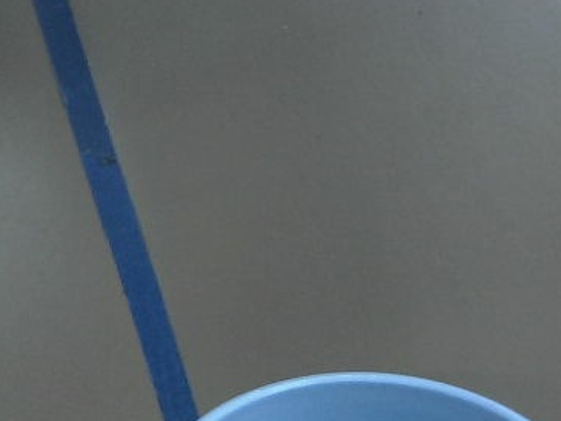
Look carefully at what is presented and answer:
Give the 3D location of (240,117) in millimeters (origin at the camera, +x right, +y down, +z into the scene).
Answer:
(-12, -28, 217)

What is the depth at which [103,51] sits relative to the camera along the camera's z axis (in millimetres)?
215

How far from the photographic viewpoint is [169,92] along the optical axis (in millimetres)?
216

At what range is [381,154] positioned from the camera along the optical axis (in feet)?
0.72

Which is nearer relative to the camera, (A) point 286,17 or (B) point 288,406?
(B) point 288,406

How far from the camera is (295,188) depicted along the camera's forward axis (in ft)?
0.71

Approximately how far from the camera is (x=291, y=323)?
21.4 cm

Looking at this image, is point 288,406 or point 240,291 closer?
point 288,406

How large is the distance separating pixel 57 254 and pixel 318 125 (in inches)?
3.41

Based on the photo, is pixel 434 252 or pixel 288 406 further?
pixel 434 252

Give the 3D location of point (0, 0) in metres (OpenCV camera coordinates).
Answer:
(-0.082, -0.061, 0.213)

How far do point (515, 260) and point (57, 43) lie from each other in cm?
15.4

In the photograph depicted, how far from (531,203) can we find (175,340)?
11.8 cm

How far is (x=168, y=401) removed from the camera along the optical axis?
0.688 feet

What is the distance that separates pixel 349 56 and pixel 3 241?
117mm

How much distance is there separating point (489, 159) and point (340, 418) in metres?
0.11

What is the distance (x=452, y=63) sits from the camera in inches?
8.84

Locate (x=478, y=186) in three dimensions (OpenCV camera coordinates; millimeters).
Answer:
(62, -7, 223)

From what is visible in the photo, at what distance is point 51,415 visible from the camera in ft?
0.68

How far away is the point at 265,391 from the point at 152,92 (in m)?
0.10

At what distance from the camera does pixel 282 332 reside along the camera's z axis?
21.4 cm
